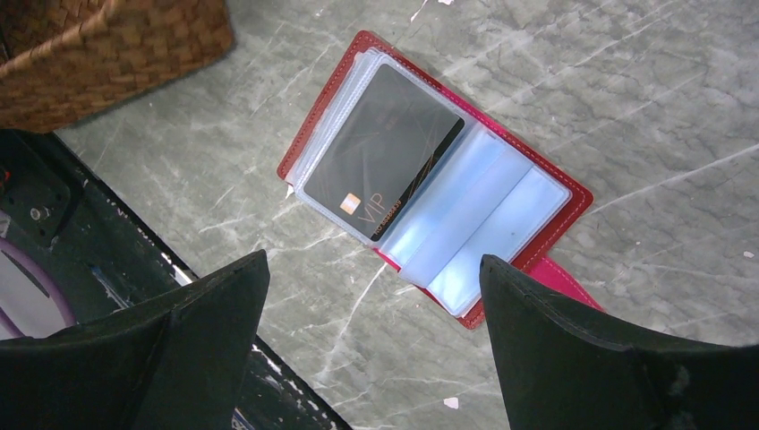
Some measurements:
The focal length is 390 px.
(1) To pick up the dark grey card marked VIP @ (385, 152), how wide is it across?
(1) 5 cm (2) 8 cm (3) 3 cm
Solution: 1
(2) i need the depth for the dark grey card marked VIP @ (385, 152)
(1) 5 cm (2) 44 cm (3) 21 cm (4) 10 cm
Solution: 3
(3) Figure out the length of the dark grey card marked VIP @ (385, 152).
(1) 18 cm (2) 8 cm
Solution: 2
